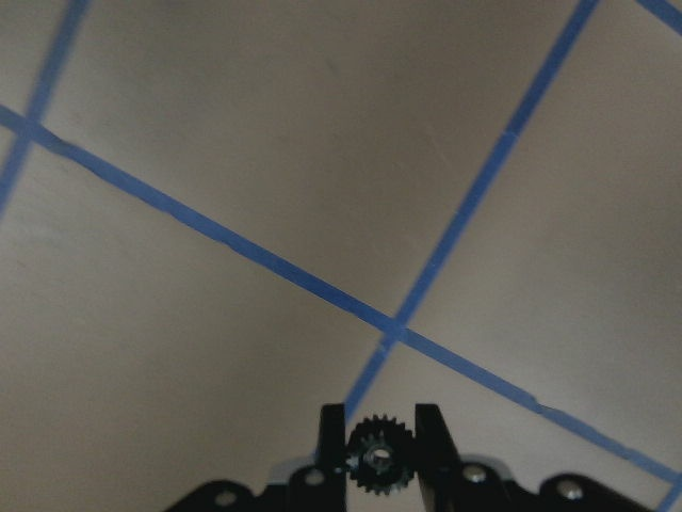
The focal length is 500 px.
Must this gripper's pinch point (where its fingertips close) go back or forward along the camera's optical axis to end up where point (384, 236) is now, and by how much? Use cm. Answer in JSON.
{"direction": "forward", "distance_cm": 14.2}

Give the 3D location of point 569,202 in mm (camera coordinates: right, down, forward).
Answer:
(139, -33, 304)

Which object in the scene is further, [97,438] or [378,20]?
[97,438]

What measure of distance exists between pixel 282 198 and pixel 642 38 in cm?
22.9

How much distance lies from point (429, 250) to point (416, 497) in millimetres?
211

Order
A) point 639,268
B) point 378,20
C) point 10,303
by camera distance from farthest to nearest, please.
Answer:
point 639,268
point 10,303
point 378,20

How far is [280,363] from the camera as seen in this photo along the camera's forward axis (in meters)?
0.315

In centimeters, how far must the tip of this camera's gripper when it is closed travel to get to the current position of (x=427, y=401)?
17.7

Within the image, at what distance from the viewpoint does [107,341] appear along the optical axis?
30.5cm

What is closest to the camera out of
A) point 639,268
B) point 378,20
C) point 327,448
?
point 327,448

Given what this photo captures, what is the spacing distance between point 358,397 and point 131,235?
17.3 cm

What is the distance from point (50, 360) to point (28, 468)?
79 mm

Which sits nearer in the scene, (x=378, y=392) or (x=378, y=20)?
(x=378, y=20)

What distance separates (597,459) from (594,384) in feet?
0.189

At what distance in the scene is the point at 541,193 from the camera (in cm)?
30.2

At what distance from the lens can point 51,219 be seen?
28.7cm

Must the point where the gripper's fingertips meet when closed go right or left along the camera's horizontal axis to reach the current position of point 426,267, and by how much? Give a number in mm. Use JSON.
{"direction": "right", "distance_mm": 40}

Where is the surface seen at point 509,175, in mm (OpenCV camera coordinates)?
(100, -49, 298)

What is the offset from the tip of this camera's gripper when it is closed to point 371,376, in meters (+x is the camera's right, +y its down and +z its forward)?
(0.006, 0.020, 0.160)

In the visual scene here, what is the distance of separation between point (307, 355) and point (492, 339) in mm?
120

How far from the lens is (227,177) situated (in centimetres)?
28.9

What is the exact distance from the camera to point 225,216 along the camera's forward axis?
0.293m

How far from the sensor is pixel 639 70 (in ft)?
0.951

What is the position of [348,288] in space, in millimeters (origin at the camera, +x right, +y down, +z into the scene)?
(4, 20, 307)

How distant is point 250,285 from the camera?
30.3 cm

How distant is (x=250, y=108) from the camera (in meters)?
0.281
